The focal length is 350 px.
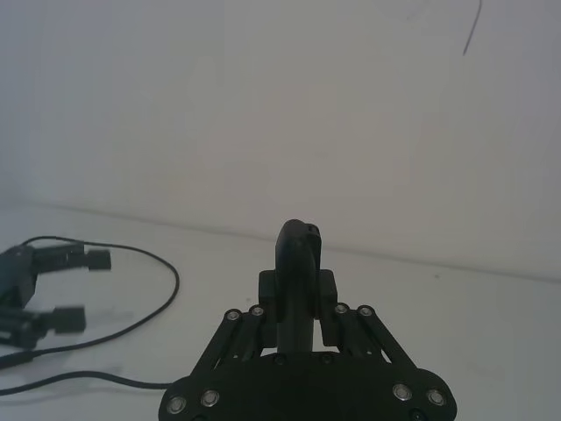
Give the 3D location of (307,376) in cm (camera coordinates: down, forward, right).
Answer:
(5.1, 10.7, 0.9)

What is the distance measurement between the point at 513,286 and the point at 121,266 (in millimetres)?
552

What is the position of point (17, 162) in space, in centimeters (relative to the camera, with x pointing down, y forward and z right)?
(-9.7, 68.8, -52.6)

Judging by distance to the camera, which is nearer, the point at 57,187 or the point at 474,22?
the point at 474,22

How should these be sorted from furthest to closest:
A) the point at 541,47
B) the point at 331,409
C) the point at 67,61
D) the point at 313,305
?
the point at 67,61 > the point at 541,47 > the point at 313,305 > the point at 331,409

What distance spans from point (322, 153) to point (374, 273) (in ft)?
0.640

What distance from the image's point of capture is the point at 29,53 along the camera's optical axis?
580 mm

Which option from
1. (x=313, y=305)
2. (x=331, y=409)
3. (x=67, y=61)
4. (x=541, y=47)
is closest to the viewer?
(x=331, y=409)

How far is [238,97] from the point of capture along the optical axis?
51.7cm

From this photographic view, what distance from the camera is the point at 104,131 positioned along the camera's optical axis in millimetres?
600

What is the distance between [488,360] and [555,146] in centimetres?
29.3

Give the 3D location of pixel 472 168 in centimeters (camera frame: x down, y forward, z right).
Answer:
(-5.9, 48.3, 27.4)

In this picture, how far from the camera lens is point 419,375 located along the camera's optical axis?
106 millimetres

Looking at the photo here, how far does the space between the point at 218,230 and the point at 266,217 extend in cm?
9.1

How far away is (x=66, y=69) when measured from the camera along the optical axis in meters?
0.566

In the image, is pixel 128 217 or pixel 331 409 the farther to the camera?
pixel 128 217

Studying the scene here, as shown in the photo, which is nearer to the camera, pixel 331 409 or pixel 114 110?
pixel 331 409

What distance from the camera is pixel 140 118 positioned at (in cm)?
57.3

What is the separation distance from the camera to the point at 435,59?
1.443ft

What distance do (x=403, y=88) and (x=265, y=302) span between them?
41.0cm

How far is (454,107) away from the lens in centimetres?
45.8

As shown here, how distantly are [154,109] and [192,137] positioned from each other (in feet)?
0.246

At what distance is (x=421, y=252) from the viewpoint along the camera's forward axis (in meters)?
0.557
